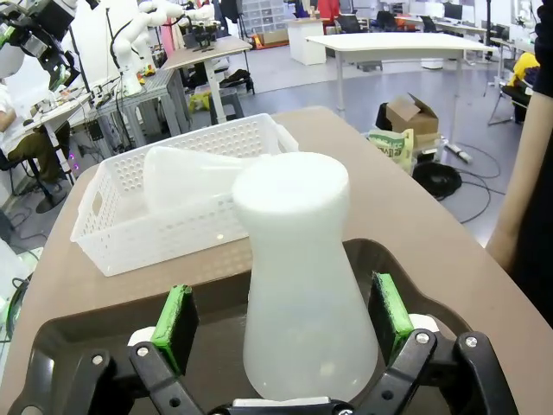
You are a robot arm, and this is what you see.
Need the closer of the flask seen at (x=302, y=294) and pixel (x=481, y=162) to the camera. the flask seen at (x=302, y=294)
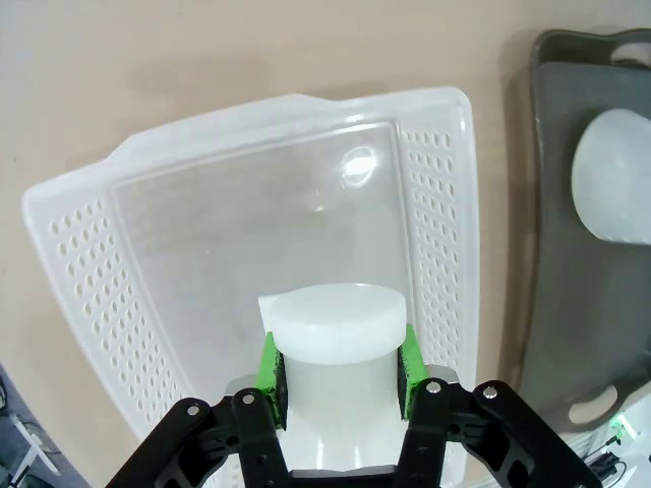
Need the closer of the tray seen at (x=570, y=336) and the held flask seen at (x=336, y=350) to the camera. the held flask
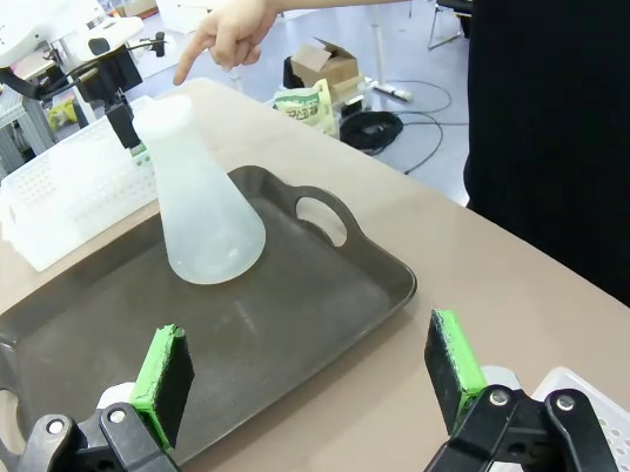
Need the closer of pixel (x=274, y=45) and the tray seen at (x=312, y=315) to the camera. the tray seen at (x=312, y=315)
